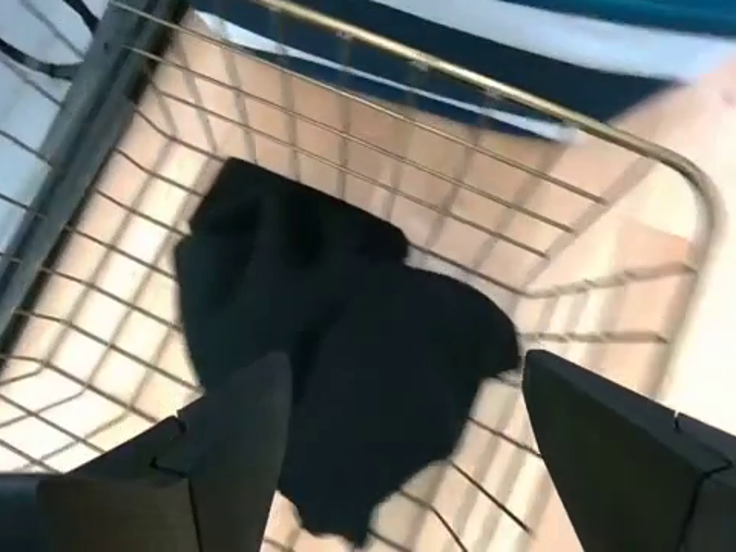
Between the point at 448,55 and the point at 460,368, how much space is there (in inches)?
5.72

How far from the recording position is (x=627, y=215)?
0.279 metres

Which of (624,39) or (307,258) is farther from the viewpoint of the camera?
(307,258)

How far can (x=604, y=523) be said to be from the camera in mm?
78

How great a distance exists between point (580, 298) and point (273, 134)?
198 mm

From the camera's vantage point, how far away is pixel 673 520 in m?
0.063

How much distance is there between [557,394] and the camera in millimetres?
91

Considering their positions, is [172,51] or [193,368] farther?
[172,51]

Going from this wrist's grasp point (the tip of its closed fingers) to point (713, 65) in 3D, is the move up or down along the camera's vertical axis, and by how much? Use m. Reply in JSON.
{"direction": "up", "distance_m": 0.095}

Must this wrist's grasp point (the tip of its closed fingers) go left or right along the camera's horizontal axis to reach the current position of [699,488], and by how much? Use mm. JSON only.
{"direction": "right", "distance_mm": 31}

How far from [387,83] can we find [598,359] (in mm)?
188

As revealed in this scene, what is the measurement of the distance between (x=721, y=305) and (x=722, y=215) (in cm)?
5.1

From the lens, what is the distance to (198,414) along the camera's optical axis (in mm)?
74

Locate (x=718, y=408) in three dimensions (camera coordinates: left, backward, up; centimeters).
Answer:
(-18.3, -25.9, -6.9)

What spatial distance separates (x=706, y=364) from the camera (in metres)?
0.263

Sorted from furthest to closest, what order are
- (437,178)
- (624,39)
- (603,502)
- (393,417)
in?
(437,178) → (393,417) → (624,39) → (603,502)

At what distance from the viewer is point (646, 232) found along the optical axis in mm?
277

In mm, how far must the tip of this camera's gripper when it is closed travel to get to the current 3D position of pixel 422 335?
139

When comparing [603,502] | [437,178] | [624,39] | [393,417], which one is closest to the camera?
[603,502]

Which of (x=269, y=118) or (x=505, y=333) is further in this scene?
(x=269, y=118)

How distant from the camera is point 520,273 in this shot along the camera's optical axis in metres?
0.275

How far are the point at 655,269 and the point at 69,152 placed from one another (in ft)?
1.103

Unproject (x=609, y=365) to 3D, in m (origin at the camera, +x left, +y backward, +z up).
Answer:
(-0.129, -0.265, -0.048)

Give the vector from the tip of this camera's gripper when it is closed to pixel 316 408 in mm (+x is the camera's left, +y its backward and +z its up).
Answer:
(33, -130, -44)

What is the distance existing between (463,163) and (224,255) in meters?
0.144

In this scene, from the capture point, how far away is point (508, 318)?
0.879 feet

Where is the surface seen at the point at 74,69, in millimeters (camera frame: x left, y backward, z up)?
(176, -293, 124)
